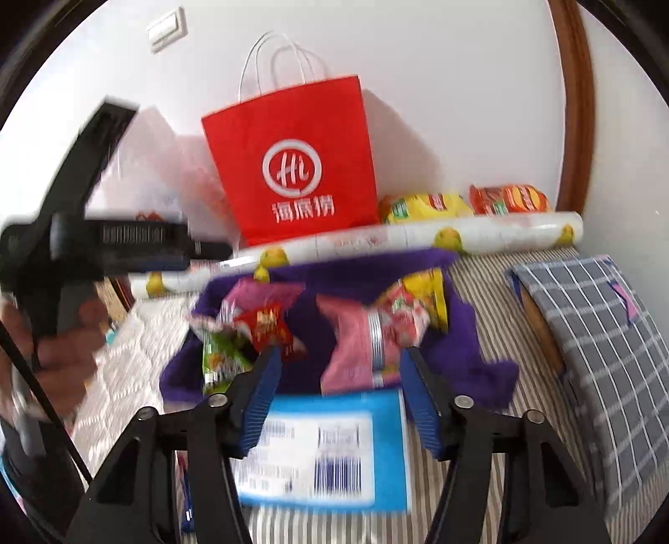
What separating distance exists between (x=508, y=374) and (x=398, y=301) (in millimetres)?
133

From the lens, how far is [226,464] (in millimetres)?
51

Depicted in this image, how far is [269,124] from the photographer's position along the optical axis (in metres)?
0.286

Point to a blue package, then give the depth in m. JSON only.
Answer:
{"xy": [326, 444], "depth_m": 0.147}

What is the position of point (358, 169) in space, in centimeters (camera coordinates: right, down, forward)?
(2.5, -15.8, 33.0)

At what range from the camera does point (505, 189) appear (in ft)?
1.291

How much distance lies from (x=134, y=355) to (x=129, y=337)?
59 millimetres

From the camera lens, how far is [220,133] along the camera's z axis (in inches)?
11.36

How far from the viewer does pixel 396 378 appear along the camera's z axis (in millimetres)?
205

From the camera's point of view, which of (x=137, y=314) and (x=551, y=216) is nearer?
(x=551, y=216)

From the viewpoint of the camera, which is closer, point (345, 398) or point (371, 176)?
point (345, 398)

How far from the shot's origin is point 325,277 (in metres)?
0.352

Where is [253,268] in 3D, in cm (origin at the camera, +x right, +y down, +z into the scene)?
(-12.5, -2.3, 36.1)

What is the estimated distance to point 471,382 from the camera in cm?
18.3

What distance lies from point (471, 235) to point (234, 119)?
36.8 cm

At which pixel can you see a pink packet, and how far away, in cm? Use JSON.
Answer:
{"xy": [356, 347], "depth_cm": 19.6}

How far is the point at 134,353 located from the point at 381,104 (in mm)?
590

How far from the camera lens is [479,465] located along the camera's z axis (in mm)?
46

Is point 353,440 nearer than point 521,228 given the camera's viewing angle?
Yes
